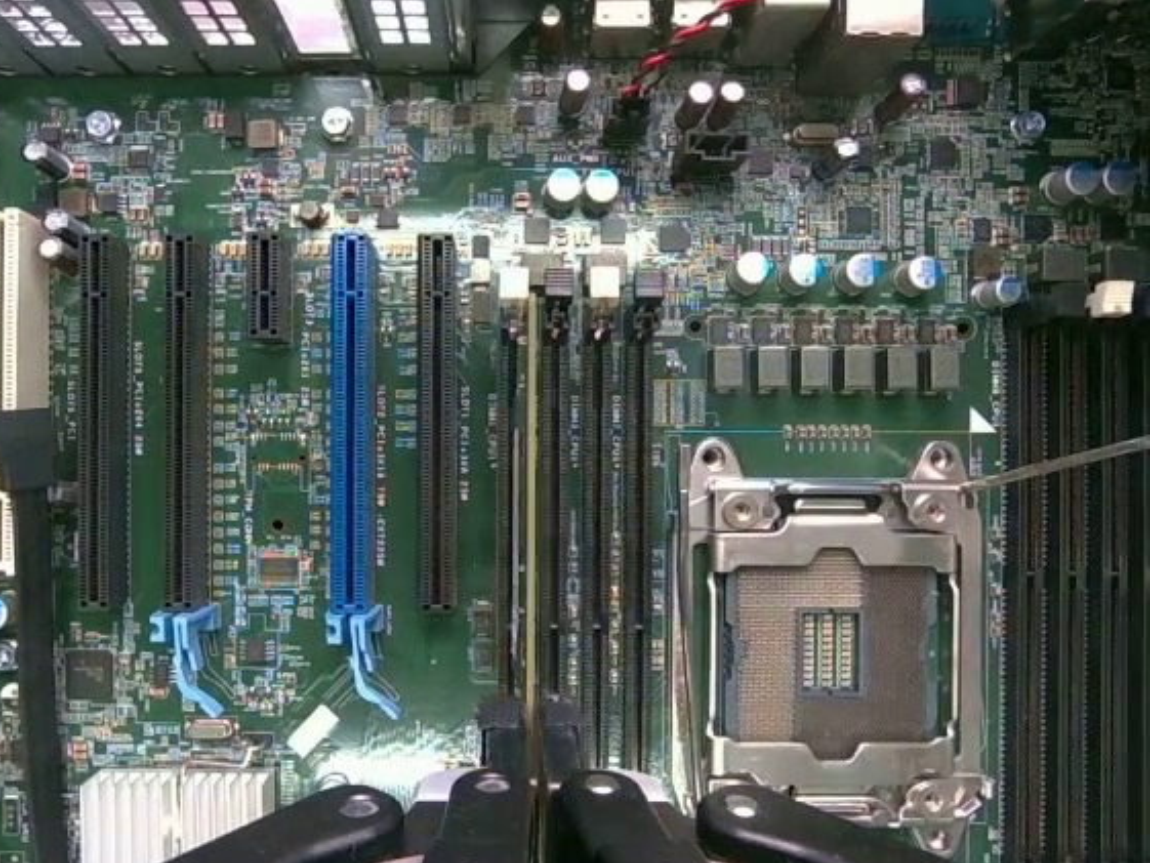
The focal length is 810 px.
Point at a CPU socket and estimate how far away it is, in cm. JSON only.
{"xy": [833, 593], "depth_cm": 19.5}
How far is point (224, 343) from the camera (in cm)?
20.0
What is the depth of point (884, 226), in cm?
19.8
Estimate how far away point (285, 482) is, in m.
0.199
